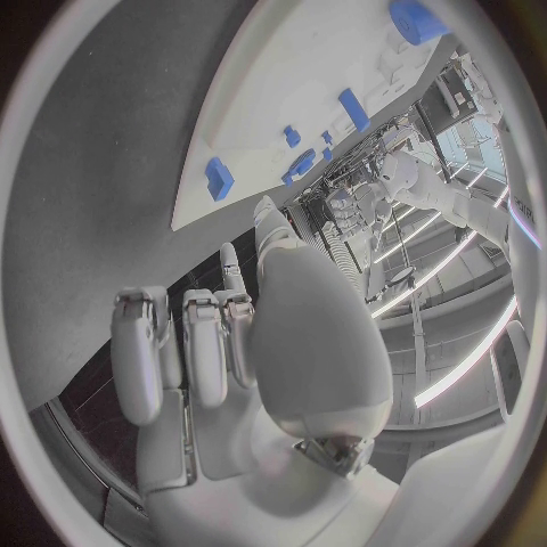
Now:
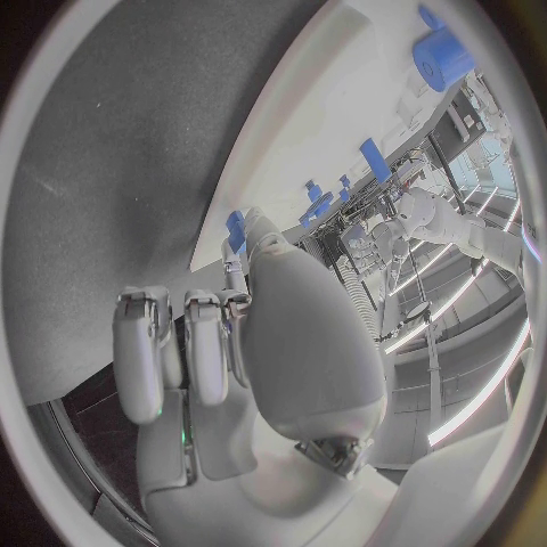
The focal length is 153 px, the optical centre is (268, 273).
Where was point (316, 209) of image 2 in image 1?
[298, 166]
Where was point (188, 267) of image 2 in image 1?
[169, 225]
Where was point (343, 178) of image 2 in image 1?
[325, 134]
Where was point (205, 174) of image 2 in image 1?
[183, 117]
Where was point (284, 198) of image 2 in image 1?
[263, 144]
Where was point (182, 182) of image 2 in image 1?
[161, 125]
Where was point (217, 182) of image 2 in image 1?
[194, 127]
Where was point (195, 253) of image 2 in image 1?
[175, 208]
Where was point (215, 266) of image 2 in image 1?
[198, 225]
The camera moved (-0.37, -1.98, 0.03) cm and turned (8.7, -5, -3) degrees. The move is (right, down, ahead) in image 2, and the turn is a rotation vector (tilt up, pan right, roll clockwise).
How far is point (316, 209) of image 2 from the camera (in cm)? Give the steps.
In image 1: (298, 166)
Lens distortion: too large to triangulate
Depth by eye ≈ 27.2 cm
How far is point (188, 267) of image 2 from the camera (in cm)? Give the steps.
In image 1: (169, 225)
Lens distortion: too large to triangulate
Depth by eye ≈ 17.8 cm
